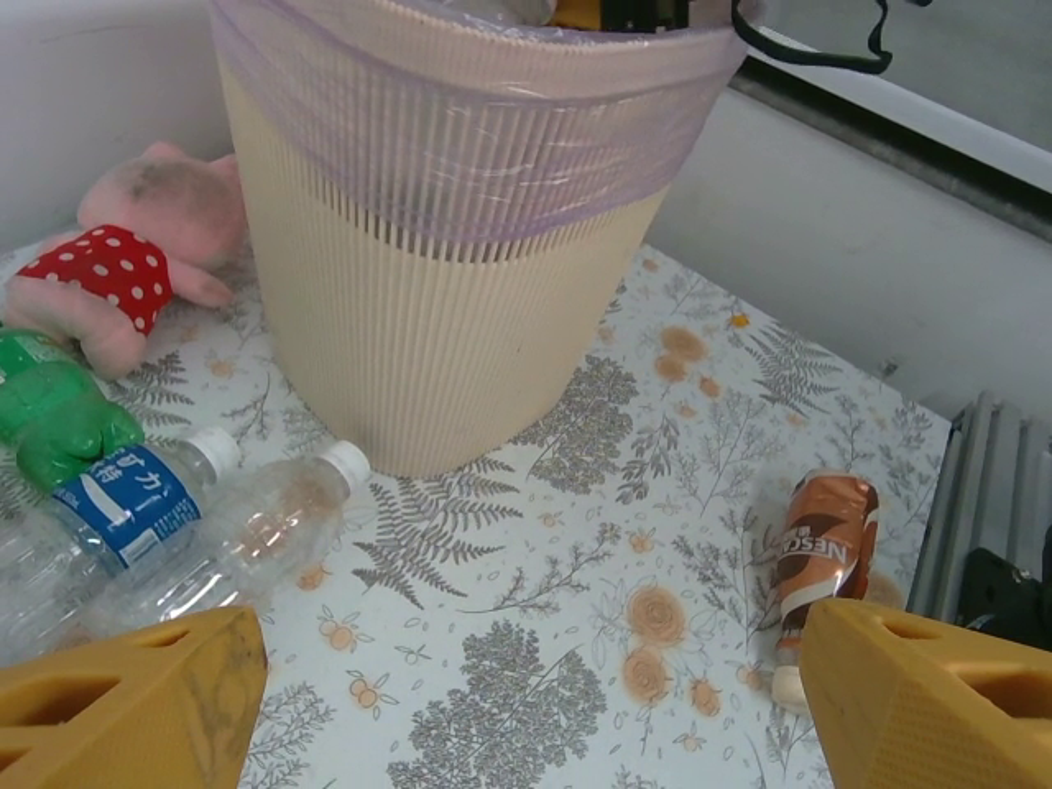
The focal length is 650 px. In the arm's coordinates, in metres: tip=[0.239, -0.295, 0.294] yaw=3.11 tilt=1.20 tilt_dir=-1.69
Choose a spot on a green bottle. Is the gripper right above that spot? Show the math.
Green bottle: pixel (59, 423)
Where the gripper would land: below the image
Error right in the image ~ -0.219 m
Error up in the image ~ 0.194 m
Image right, in the arm's axes = (cos(yaw), sin(yaw)) = (cos(3.11), sin(3.11)) = (-1.000, 0.032)
Image up, in the arm's axes = (-sin(yaw), cos(yaw)) = (-0.032, -1.000)
Move = error right * image right + error up * image up = -0.219 * (-1.000, 0.032) + 0.194 * (-0.032, -1.000) = (0.213, -0.201) m
Target = tip + move = (0.239, -0.295) + (0.213, -0.201) = (0.452, -0.496) m
Length of the move = sqrt(0.213**2 + (-0.201)**2) = 0.293 m
Lined up (within 0.02 m)? 0.293 >= 0.02, so no
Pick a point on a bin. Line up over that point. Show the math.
Bin: pixel (454, 176)
Where the gripper would land: below the image
Error right in the image ~ -0.021 m
Error up in the image ~ 0.205 m
Image right, in the arm's axes = (cos(yaw), sin(yaw)) = (cos(3.11), sin(3.11)) = (-1.000, 0.032)
Image up, in the arm's axes = (-sin(yaw), cos(yaw)) = (-0.032, -1.000)
Move = error right * image right + error up * image up = -0.021 * (-1.000, 0.032) + 0.205 * (-0.032, -1.000) = (0.014, -0.206) m
Target = tip + move = (0.239, -0.295) + (0.014, -0.206) = (0.253, -0.501) m
Length of the move = sqrt(0.014**2 + (-0.206)**2) = 0.206 m
Lined up before moving (within 0.02 m)? 0.206 >= 0.02, so no
